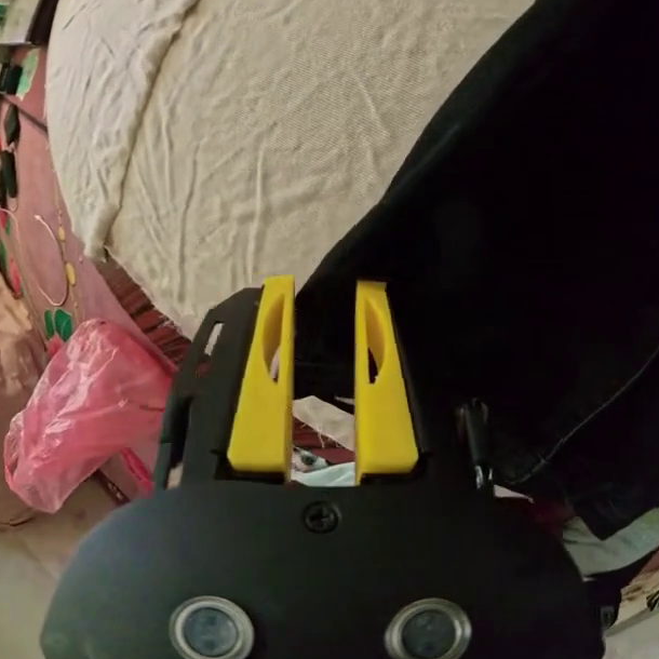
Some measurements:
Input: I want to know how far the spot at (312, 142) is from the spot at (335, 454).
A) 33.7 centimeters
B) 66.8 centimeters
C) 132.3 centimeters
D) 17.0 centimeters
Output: A
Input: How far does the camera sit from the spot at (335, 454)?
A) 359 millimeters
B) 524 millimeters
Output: A
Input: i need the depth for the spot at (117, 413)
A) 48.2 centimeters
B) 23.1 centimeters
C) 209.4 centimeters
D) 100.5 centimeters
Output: A
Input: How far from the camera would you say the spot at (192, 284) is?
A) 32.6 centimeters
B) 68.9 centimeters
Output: A
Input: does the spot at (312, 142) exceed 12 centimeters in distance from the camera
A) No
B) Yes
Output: B
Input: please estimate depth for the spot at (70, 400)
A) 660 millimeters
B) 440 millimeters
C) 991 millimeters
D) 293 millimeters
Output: B
